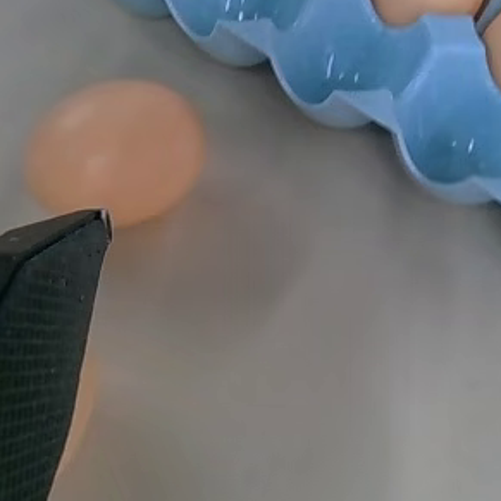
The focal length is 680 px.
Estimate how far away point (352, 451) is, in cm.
16.0
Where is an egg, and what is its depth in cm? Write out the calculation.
Pixel: (119, 148)
Opposite edges: (35, 131), (201, 169)
Size in the image = √((201 - 35)² + (169 - 131)²) = 170 px
Actual size ≈ 4.5 cm
Depth = focal length × actual size / size in the image = 680 × 4.5 / 170 = 18.0 cm
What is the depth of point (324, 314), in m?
0.18
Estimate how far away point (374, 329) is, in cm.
18.3
